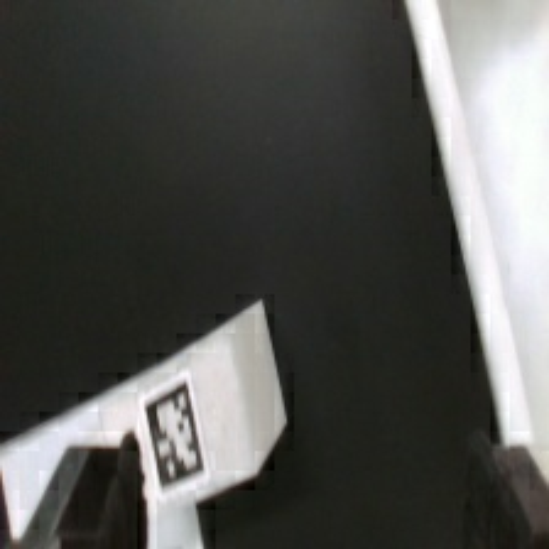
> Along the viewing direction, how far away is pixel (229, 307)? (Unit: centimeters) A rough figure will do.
16 cm.
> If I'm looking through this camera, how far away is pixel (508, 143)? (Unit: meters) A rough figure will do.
0.12 m.
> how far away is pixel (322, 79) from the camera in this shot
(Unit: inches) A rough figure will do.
6 in.
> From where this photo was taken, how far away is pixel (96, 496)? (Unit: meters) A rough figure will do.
0.07 m.
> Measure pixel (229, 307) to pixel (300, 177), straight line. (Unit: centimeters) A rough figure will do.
4 cm.
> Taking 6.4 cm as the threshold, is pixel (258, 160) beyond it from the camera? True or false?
True.
